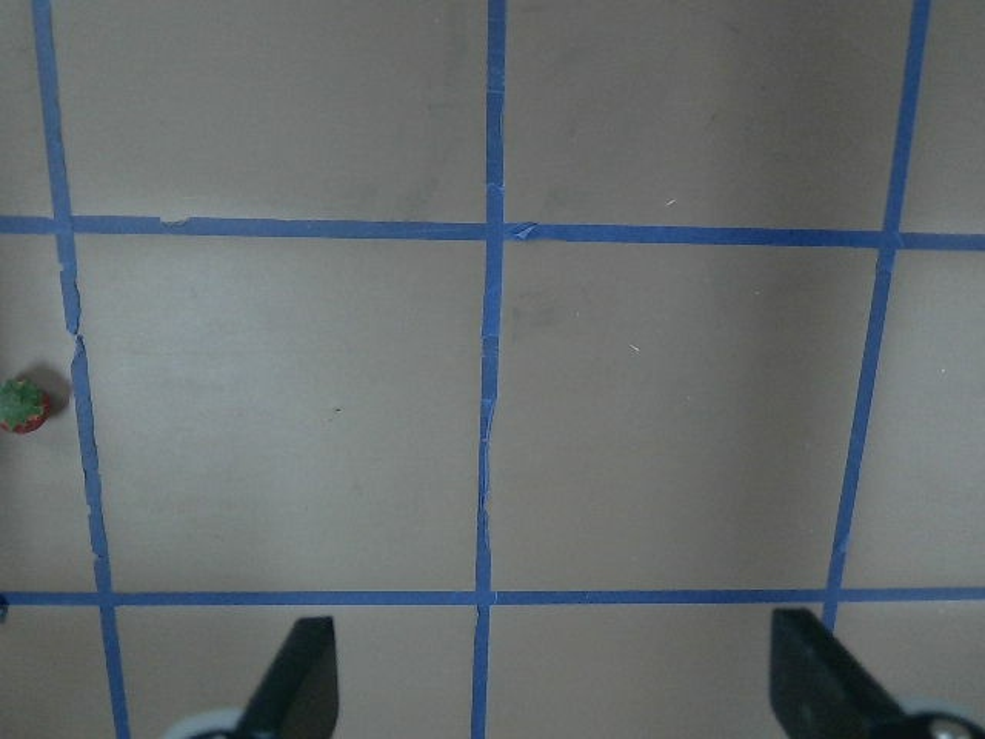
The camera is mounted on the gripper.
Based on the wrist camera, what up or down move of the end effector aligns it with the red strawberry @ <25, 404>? up by 1.5 cm
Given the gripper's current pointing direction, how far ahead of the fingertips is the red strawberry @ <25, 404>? ~23.7 cm
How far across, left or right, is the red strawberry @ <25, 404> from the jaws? left by 27.6 cm
